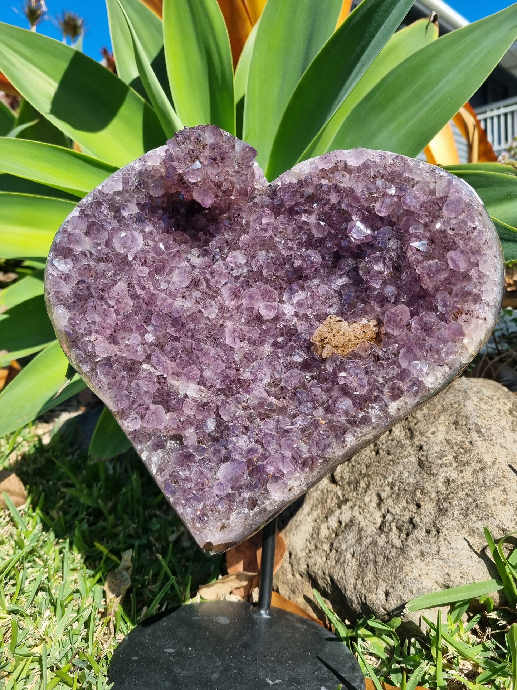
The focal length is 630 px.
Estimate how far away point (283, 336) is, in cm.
33.8
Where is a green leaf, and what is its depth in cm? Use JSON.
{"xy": [374, 76], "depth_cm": 47.4}
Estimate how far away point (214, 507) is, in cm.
30.6
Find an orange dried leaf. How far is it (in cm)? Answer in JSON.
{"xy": [252, 559], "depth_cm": 47.0}
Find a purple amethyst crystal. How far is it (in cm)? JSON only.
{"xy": [269, 312], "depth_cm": 33.3}
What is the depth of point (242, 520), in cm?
30.8
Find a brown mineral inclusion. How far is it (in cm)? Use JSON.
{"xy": [342, 336], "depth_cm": 32.5}
